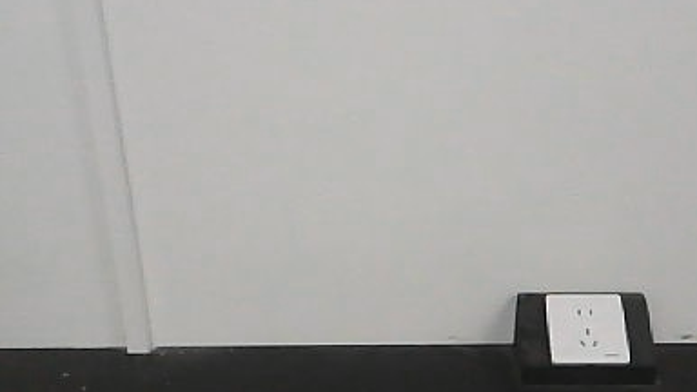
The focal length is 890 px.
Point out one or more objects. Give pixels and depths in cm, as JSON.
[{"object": "black socket mounting box", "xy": [563, 340], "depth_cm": 97.1}]
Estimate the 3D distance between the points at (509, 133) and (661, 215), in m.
0.196
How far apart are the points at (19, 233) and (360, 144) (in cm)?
39.7
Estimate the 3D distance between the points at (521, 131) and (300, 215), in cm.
25.8
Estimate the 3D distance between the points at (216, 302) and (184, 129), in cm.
20.1
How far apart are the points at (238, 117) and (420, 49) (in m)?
0.202
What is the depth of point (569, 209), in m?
0.984
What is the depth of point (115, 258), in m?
1.000
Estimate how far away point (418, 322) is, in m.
1.044
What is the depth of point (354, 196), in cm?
97.3
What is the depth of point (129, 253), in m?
0.987
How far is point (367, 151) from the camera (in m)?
0.955
